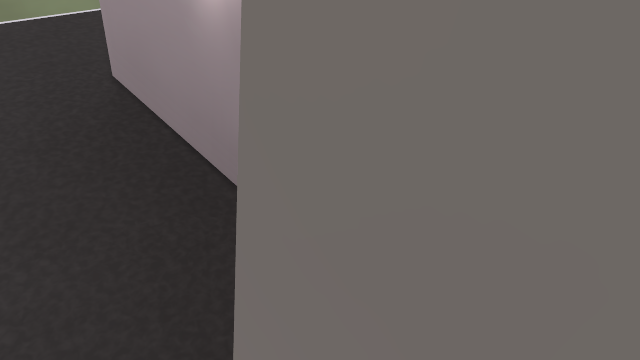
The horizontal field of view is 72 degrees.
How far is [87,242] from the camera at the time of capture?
7.223 feet

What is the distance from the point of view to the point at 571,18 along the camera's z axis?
71 millimetres

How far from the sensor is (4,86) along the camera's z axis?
315.0 cm

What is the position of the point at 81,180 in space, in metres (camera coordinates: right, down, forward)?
(-1.370, 0.003, 2.530)

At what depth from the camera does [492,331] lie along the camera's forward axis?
0.108 meters

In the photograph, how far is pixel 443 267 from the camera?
0.111m

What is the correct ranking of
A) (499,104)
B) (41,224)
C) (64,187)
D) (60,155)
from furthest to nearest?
(60,155), (64,187), (41,224), (499,104)

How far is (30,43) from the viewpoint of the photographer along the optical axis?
3686 millimetres

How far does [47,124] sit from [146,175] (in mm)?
853

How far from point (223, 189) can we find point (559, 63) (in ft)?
8.648

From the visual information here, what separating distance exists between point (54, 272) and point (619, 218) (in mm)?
2388

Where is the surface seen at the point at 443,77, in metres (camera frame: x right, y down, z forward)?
(0.026, -0.021, 0.091)

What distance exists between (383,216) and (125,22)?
10.678 ft

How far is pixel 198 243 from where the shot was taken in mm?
2293

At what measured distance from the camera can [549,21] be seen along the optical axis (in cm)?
7.3

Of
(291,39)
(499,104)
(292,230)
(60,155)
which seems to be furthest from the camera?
(60,155)

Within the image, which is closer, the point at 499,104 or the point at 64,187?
the point at 499,104

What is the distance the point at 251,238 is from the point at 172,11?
2.559 m

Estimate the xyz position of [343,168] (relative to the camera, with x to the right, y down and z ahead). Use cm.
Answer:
(0.7, -0.3, 12.5)

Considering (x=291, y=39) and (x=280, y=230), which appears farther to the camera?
(x=280, y=230)

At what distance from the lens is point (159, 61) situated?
9.088 feet

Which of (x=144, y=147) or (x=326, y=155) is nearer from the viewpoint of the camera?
(x=326, y=155)

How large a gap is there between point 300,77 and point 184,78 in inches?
105.61
